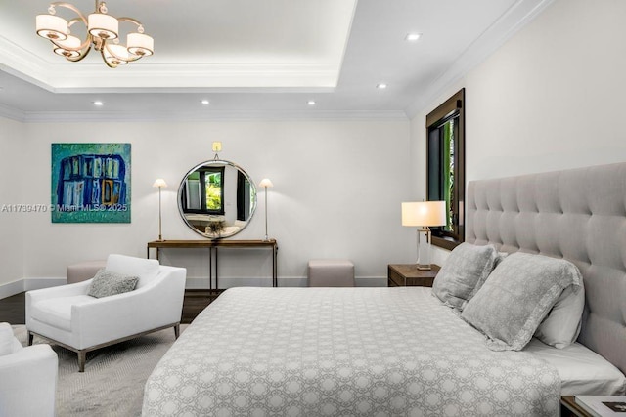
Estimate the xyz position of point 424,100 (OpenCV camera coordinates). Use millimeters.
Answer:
(1279, -1240, 4832)

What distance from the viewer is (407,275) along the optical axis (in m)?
3.71

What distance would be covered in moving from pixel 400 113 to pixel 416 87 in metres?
1.21

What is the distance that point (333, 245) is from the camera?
586 centimetres

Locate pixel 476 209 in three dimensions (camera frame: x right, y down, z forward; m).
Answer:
(1.24, 0.01, 3.20)

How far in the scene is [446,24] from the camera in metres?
2.93

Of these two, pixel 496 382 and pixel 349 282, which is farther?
pixel 349 282

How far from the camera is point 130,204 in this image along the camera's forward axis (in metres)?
5.80

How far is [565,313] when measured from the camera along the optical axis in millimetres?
1882

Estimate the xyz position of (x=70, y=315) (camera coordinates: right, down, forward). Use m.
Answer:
(-1.76, 0.78, 3.07)

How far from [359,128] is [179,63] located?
8.01 ft

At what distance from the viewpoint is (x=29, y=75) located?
439 cm

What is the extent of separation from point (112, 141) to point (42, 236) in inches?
64.9

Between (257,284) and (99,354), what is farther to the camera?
(257,284)

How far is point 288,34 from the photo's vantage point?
13.1 feet

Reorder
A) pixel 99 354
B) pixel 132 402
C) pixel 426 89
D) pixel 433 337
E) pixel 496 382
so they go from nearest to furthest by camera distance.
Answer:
pixel 496 382 → pixel 433 337 → pixel 132 402 → pixel 99 354 → pixel 426 89

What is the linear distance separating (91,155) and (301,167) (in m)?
2.87

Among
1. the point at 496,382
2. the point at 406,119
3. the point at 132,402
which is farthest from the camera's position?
the point at 406,119

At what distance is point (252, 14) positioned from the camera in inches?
140

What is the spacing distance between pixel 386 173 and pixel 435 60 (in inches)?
90.7

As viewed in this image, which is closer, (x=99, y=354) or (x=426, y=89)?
(x=99, y=354)

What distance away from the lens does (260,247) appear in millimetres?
5570

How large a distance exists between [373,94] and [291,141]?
142cm
